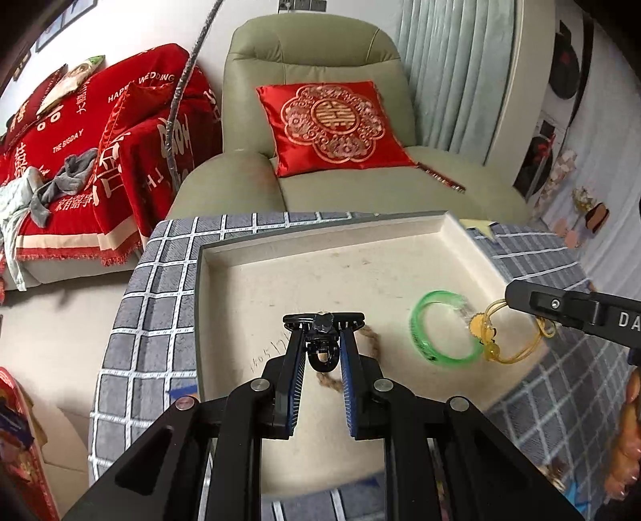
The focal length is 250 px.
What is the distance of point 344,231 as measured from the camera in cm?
25.3

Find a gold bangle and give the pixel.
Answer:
[478, 329]

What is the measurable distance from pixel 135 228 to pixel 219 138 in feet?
2.289

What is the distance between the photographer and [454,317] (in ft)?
0.696

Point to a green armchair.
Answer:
(320,52)

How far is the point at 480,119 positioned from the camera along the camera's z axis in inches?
25.82

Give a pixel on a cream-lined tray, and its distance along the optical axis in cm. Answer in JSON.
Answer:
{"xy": [320, 272], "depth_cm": 23.9}

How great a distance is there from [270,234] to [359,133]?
1.841 feet

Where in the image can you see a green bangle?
(416, 332)

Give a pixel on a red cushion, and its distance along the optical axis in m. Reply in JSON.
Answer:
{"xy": [332, 124], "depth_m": 0.609}

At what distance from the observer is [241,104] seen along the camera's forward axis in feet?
2.207

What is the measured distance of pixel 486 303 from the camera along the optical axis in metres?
0.227

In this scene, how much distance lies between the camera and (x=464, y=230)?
10.26 inches

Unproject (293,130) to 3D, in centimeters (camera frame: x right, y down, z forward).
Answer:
(-8.3, -39.6, 59.9)

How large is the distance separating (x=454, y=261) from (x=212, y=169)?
1.735 ft

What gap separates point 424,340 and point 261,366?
0.131 meters

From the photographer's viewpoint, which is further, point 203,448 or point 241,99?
point 241,99

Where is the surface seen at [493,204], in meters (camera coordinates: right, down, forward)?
(0.462, -0.187, 0.538)

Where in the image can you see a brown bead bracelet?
(373, 341)

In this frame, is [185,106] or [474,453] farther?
[185,106]

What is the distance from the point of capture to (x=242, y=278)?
0.227 meters

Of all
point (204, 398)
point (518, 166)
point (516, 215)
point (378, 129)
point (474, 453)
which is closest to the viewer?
point (474, 453)

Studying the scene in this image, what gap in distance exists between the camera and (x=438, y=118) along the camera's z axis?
826mm
